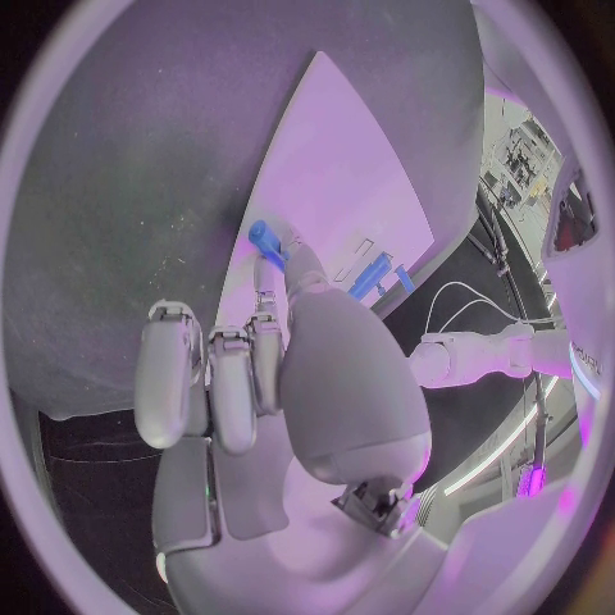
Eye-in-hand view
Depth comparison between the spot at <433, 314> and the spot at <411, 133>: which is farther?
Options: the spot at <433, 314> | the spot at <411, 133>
the spot at <433, 314>
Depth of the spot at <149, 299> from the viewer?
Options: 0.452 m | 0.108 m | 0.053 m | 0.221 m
0.108 m
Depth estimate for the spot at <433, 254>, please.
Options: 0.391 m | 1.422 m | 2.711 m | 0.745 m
0.391 m
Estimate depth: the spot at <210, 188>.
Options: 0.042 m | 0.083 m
0.083 m
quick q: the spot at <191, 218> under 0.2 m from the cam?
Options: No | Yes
Yes
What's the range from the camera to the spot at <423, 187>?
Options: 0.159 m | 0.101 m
0.159 m
